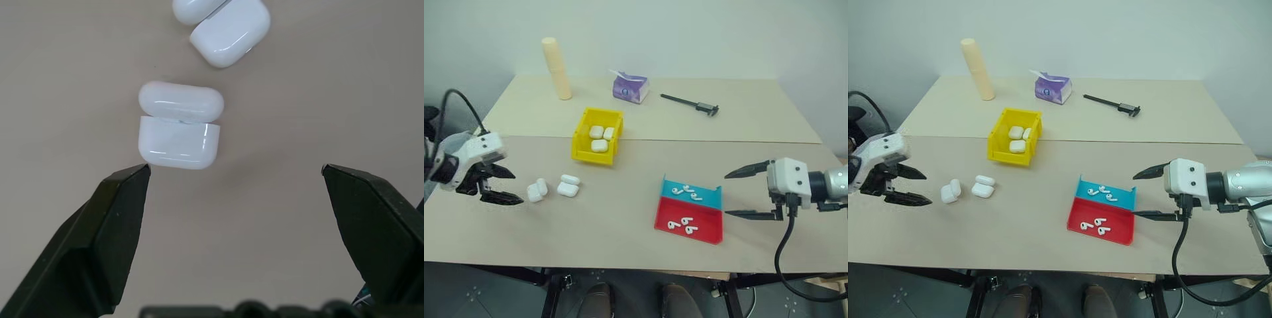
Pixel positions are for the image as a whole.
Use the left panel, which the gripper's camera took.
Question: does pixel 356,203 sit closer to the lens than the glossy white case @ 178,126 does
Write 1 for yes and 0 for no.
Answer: 1

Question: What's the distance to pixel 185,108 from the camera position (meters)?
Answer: 0.137 m.

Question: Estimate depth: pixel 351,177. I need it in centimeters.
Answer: 8.3 cm, roughly.

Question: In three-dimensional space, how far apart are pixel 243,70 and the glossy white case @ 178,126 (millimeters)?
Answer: Looks like 59 mm.

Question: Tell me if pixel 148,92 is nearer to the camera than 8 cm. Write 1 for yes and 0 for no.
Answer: 0

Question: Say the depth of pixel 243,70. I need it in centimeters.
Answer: Close to 16.6 cm.

